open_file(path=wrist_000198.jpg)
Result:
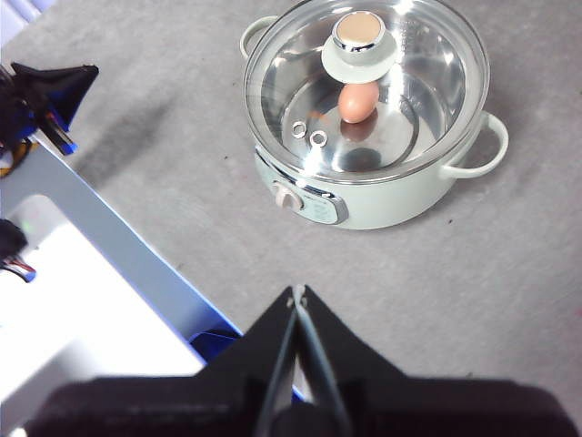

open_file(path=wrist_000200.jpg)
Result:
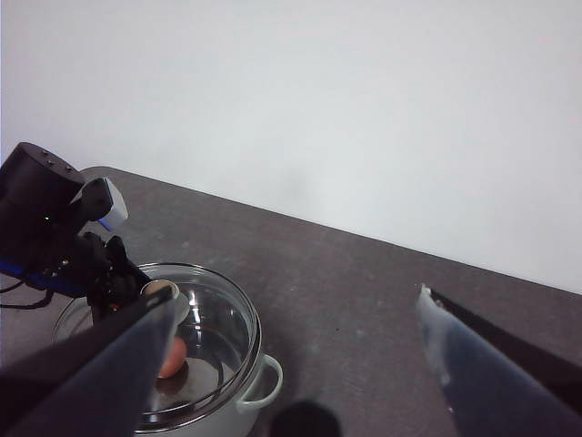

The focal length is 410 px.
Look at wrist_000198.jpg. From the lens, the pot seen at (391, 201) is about 15.5 inches away.
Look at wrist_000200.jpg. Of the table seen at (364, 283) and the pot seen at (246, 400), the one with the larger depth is the table.
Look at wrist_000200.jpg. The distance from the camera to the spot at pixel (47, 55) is 38.6 inches.
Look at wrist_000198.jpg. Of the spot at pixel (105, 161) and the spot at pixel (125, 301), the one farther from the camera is the spot at pixel (105, 161).
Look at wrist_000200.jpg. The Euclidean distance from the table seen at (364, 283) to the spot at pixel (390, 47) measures 17.3 inches.
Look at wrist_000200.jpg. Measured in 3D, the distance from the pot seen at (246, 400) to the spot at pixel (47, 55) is 37.5 inches.
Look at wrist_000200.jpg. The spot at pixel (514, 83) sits 26.8 inches from the camera.
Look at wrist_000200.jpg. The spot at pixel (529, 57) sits 25.7 inches from the camera.
